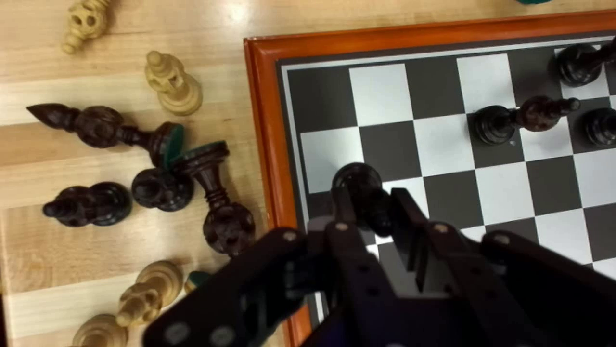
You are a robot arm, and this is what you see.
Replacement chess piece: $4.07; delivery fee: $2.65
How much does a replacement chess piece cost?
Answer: A replacement chess piece costs $4.07.
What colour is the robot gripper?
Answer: Black
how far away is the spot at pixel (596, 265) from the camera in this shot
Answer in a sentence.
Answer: From the lens, the spot at pixel (596, 265) is about 25.5 cm away.
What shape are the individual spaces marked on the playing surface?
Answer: They are square.
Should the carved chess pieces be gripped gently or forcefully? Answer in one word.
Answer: Gently
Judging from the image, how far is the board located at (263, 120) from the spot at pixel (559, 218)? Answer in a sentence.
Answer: The distance of the board located at (263, 120) from the spot at pixel (559, 218) is about 22.1 cm.
